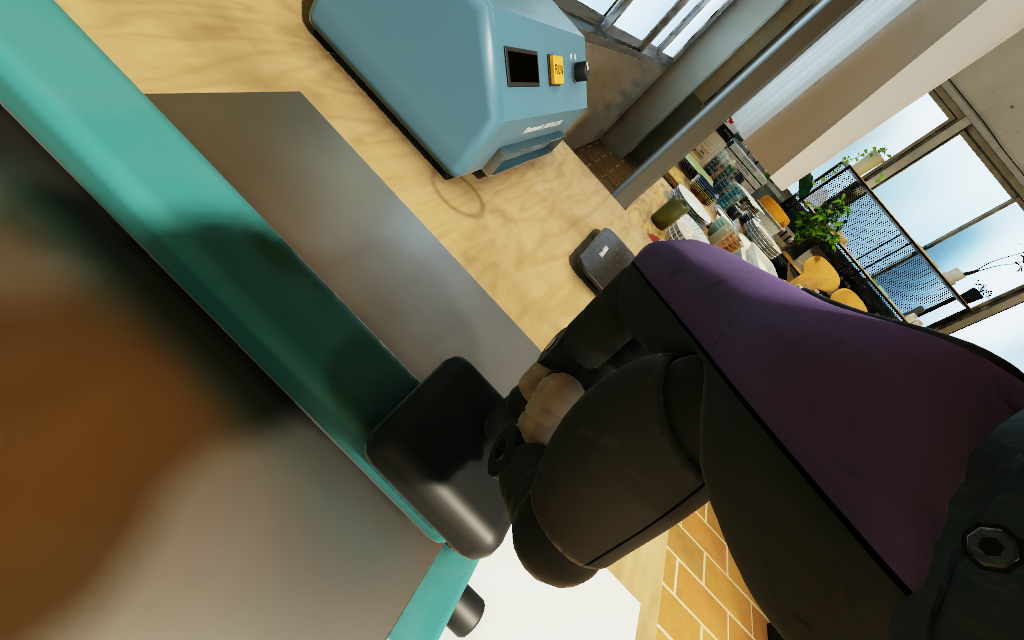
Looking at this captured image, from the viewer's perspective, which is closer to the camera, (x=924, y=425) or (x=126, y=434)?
(x=924, y=425)

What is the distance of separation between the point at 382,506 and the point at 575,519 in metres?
0.13

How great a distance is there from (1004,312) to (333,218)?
6.60 meters

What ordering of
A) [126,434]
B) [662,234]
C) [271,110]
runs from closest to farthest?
[126,434] → [271,110] → [662,234]

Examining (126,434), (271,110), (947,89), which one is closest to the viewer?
(126,434)

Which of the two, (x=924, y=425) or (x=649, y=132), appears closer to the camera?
(x=924, y=425)

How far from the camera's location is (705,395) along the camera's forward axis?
0.07m

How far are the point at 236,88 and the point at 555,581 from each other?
0.41 metres

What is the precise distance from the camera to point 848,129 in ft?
2.67

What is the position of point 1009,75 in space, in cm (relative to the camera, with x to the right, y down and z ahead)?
(416.6, -204.8, 376.4)

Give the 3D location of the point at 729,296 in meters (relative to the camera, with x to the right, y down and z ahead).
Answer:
(0.041, -0.004, 0.084)

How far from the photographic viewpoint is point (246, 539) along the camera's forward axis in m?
0.15

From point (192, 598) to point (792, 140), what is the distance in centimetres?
116.2

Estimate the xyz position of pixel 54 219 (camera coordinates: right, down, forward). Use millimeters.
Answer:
(-172, -38, 169)

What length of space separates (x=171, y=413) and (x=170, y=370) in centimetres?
1.7

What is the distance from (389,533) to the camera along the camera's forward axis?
0.18 metres

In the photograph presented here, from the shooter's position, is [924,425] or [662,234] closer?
[924,425]

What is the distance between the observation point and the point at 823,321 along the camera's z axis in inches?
2.62

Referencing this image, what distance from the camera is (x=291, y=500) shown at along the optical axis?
16.8 cm

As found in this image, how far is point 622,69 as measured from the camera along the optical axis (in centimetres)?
263.1

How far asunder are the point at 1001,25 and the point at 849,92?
212 millimetres

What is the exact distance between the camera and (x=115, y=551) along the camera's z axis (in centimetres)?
13.2

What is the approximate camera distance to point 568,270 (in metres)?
0.55
